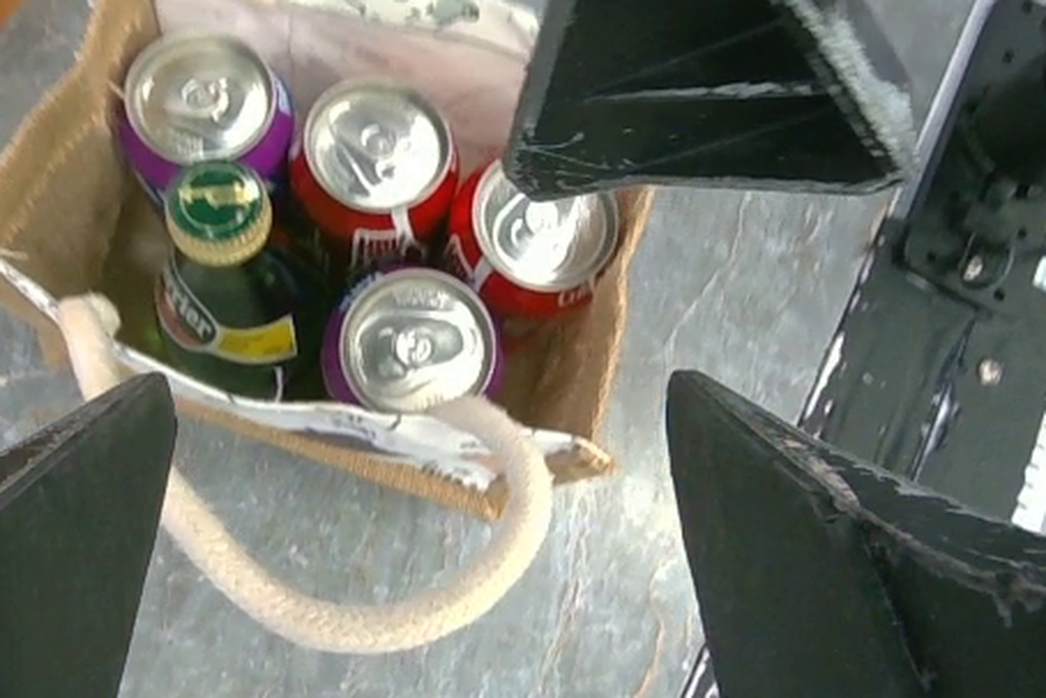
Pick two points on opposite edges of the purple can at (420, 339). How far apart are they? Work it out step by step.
Physical size ≈ 5.8 cm
Edges: (326, 339), (496, 339)
Apparent size = 496 - 326 = 170 px
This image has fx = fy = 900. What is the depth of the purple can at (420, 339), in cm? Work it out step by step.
Distance from the camera = focal length × physical size / apparent size = 900 × 5.8 / 170 = 30.7 cm
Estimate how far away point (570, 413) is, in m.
0.30
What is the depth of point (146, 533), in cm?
13.4
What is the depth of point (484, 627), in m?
0.39
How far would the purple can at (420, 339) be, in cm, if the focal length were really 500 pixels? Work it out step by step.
Distance from the camera = focal length × physical size / apparent size = 500 × 5.8 / 170 = 17.1 cm
